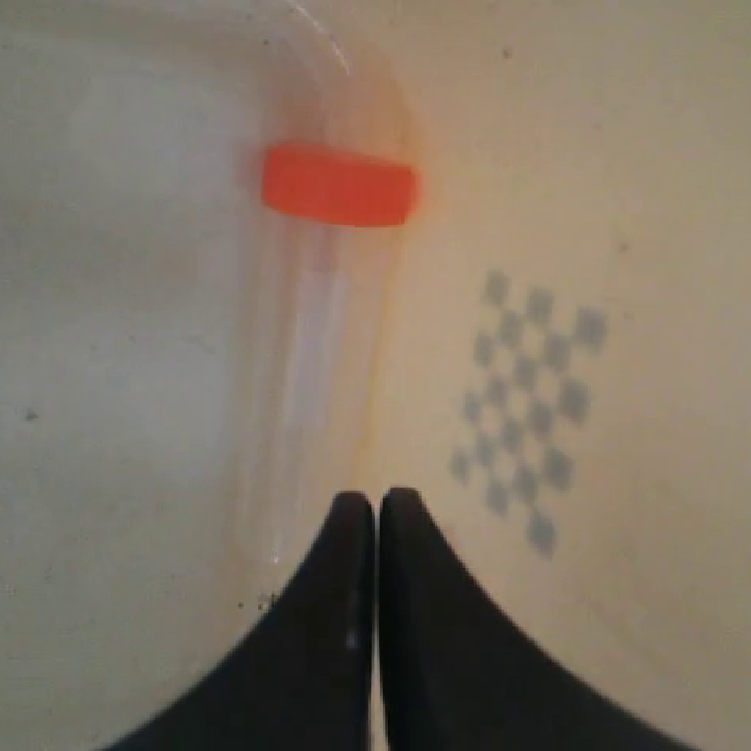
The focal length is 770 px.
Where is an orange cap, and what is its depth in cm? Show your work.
Location: (340, 183)
Edge pixels: (264, 169), (414, 205)
Apparent size = √((414 − 264)² + (205 − 169)²) = 154 px
True size ≈ 3.6 cm
Distance = focal length × true size ÷ apparent size = 770 × 3.6 ÷ 154 = 18.0 cm
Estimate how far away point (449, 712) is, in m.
0.063
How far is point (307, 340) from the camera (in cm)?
19.4
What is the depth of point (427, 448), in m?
0.178
